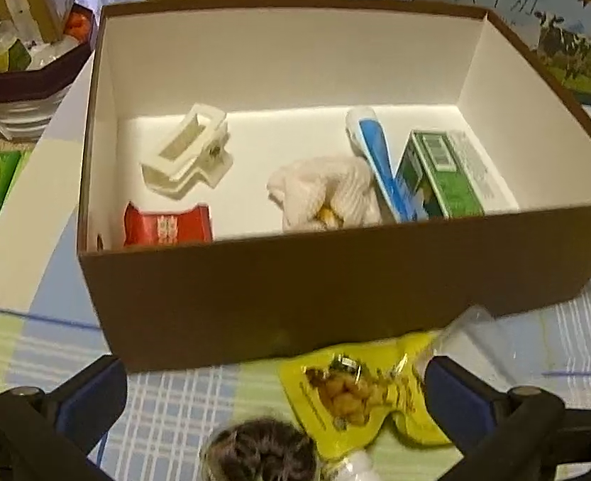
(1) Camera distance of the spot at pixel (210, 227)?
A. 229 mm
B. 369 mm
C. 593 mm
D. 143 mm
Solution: B. 369 mm
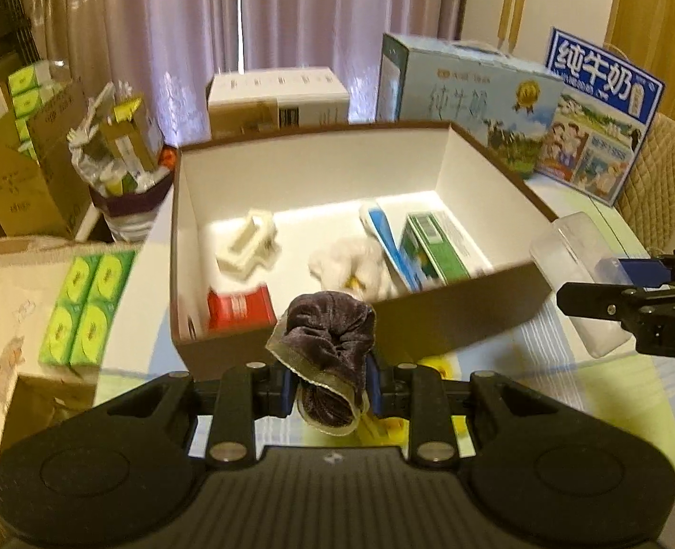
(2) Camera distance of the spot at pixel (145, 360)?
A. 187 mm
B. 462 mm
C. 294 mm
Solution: C. 294 mm
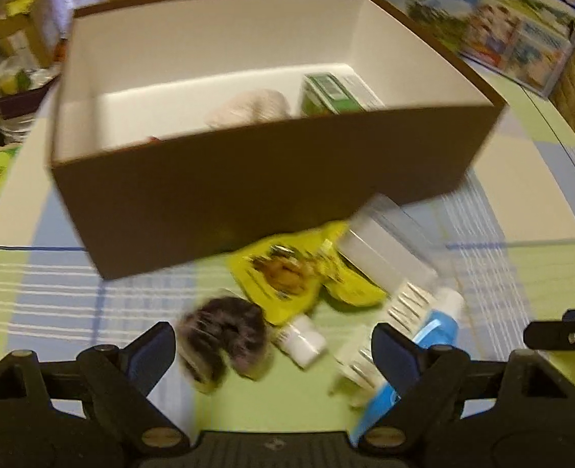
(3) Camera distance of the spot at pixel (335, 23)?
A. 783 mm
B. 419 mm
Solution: B. 419 mm
